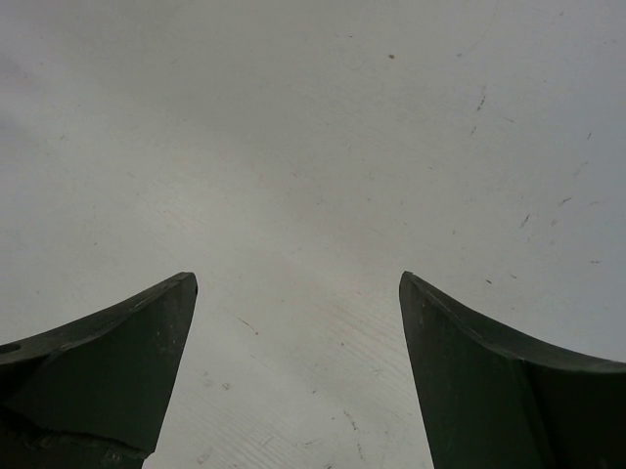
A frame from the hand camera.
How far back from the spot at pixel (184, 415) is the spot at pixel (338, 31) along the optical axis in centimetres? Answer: 14.0 cm.
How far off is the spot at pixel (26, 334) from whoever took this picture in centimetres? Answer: 34.0 cm.
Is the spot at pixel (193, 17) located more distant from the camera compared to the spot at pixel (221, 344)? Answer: Yep.
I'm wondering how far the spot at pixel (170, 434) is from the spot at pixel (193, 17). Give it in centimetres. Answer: 46.9 cm.
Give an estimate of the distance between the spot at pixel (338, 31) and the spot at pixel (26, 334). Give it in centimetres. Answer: 44.9 cm.
